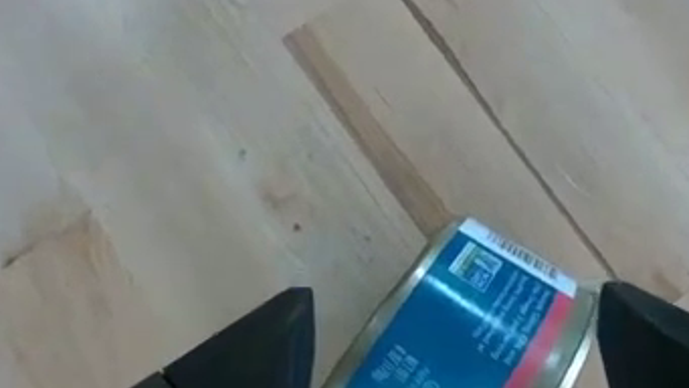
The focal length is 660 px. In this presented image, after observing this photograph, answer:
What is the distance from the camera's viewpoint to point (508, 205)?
0.736 feet

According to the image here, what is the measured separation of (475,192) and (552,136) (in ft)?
0.11

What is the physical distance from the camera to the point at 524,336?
0.14 metres

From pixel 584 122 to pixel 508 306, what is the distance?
0.11 m

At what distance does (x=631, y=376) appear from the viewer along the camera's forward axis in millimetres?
90

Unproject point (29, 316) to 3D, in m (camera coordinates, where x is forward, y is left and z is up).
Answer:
(0.229, 0.104, -0.041)

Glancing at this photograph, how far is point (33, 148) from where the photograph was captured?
238 mm

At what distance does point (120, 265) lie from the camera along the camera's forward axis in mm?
230

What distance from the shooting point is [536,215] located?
0.22m

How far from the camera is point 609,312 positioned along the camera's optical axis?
0.10 m

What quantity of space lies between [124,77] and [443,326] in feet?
0.51

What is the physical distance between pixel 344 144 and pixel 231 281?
6.1 cm

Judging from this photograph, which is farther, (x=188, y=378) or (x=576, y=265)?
(x=576, y=265)

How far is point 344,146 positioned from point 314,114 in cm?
1.6

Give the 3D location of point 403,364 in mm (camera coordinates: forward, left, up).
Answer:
(141, -13, -37)

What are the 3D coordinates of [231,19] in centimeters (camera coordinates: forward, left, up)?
(24.1, 4.0, 6.2)

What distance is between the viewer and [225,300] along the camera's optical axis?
8.88 inches

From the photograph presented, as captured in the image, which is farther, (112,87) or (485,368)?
(112,87)

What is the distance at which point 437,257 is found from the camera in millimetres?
153

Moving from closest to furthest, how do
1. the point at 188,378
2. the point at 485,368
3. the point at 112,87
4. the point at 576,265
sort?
the point at 188,378, the point at 485,368, the point at 576,265, the point at 112,87

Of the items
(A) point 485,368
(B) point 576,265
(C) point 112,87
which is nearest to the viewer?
(A) point 485,368

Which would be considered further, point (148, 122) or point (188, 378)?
point (148, 122)

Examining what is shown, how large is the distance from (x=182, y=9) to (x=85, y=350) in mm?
122
